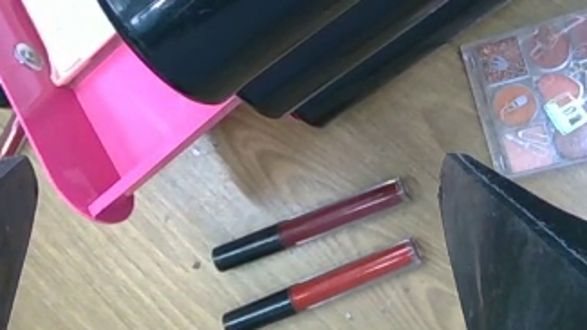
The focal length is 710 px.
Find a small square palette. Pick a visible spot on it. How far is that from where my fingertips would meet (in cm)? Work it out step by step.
Where the fingertips would meet: at (234, 173), depth ≈ 14.9 cm
Small square palette: at (557, 85), depth ≈ 32.0 cm
Ahead = object depth − fingertip depth = 32.0 − 14.9 = 17.1 cm
Right of the fingertips ≈ 13.9 cm
Down from the fingertips ≈ -1.7 cm
Straight-line distance = √(ahead² + right² + down²) = √(17.1² + 13.9² + (-1.7)²) = 22.1 cm
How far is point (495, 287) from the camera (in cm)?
11.4
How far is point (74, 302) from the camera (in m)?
0.40
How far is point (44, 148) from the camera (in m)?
0.29
